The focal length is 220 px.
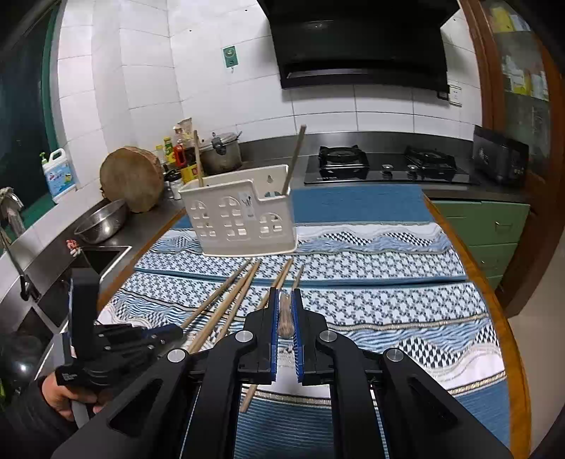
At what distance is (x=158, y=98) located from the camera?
830 millimetres

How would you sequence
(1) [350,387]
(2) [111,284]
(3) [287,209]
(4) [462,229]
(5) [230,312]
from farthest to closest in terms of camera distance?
(4) [462,229]
(2) [111,284]
(3) [287,209]
(5) [230,312]
(1) [350,387]

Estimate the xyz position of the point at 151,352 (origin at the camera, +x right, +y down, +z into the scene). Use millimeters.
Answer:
(-130, 112, 168)

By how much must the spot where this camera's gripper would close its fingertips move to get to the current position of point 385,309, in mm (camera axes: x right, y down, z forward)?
(138, 56, 127)

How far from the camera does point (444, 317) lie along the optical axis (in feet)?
0.711

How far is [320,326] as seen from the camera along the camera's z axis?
86mm

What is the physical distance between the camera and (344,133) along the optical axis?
998 mm

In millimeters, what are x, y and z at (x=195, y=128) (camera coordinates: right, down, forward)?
(-519, -676, 1120)

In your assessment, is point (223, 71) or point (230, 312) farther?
point (223, 71)

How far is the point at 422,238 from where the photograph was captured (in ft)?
1.155

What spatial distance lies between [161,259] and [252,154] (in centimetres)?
89.5

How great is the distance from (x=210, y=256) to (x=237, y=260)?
0.066 meters

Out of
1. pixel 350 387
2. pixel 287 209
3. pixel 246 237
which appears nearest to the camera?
pixel 350 387

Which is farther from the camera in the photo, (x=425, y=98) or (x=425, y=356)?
(x=425, y=98)

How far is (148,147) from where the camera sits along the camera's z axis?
0.835m

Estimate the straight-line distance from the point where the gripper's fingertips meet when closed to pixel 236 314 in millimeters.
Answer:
192

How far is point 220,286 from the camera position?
33.7cm

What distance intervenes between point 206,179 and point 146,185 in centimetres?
53.7

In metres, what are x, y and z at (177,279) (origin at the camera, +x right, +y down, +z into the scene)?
(-0.200, 0.075, 0.378)

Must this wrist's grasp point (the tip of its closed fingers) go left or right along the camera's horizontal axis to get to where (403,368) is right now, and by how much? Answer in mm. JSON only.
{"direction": "right", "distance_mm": 38}

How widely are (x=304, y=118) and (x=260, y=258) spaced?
0.933 meters

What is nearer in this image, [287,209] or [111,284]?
[287,209]

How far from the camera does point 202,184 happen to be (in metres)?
0.389

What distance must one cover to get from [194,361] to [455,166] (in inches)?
42.63

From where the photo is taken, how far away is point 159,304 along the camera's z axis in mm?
328

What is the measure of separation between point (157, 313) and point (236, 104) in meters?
1.120

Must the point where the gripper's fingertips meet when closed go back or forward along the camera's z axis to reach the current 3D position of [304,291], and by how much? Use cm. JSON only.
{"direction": "forward", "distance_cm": 18.3}
